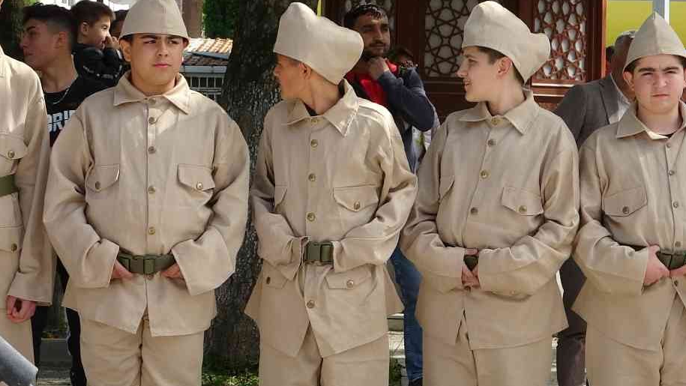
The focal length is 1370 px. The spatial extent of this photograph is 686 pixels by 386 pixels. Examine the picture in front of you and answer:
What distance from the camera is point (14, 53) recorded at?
898cm

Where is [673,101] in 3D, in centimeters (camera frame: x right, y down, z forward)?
(128, -35, 524)

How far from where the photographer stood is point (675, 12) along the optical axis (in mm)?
23001

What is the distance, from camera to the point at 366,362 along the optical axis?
17.5ft

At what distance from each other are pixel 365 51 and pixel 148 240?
6.78 ft

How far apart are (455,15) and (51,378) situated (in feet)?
11.9

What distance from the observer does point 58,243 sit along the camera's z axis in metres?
5.14

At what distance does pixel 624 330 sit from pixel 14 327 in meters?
2.34

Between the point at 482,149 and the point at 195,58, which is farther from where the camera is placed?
the point at 195,58

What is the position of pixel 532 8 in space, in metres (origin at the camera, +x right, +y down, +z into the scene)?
(1.32, -1.28, 9.45)

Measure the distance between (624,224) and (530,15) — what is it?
175 inches

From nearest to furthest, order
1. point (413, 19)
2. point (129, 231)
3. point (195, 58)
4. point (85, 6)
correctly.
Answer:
point (129, 231) → point (85, 6) → point (413, 19) → point (195, 58)

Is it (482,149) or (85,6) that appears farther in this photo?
(85,6)

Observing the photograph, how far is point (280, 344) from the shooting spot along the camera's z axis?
5.29 metres

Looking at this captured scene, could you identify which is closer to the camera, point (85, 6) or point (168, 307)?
point (168, 307)

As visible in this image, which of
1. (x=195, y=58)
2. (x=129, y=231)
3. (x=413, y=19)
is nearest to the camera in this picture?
(x=129, y=231)

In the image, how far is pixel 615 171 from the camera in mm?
5254

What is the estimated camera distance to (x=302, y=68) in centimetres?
538

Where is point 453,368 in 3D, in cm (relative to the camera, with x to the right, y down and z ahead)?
(43, 68, 531)

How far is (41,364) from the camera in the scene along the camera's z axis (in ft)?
28.2

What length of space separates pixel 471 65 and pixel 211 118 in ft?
3.40

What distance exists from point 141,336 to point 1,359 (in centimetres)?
188

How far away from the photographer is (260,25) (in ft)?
25.0
